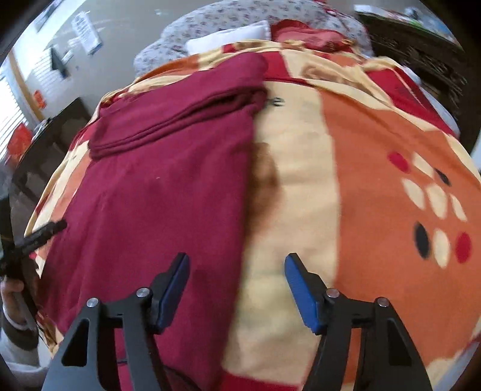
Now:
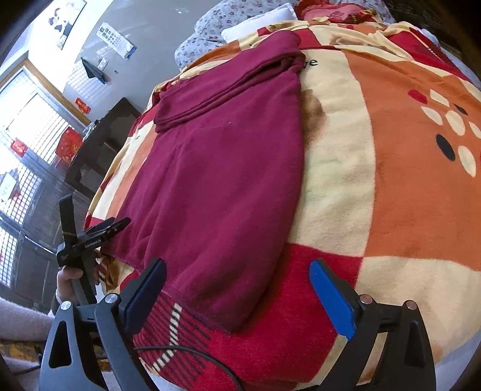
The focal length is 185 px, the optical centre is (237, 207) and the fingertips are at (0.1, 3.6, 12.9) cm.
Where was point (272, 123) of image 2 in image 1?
[208, 194]
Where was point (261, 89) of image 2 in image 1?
[205, 131]
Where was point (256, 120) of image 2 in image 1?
[189, 183]
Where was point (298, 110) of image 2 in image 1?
[244, 177]
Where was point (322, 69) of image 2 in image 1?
[288, 112]
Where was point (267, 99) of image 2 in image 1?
[208, 150]
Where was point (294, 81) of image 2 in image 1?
[246, 129]
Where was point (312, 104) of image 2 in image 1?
[265, 168]
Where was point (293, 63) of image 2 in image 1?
[250, 100]
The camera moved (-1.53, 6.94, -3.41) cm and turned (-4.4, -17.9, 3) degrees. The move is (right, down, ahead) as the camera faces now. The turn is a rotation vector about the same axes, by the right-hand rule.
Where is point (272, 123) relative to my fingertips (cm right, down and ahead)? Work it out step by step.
Same point in image 1: (208, 194)
Lens distortion: too large to triangulate
Estimated depth ≈ 18.1 cm
Right of the camera ≈ 3.8 cm
Down from the camera ≈ -9.0 cm
Offset = (right, down, depth) - fingertips = (3.8, -9.0, 18.1) - (0.1, 3.6, 12.9) = (3.7, -12.6, 5.2) cm
Between the fingers? no
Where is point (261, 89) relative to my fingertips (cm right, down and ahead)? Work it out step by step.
Same point in image 1: (205, 131)
Lens distortion: too large to triangulate
Estimated depth ≈ 22.4 cm
Right of the camera ≈ 3.5 cm
Down from the camera ≈ -17.0 cm
Offset = (right, down, depth) - fingertips = (3.5, -17.0, 22.4) - (0.1, 3.6, 12.9) = (3.4, -20.6, 9.5) cm
Between the fingers? no
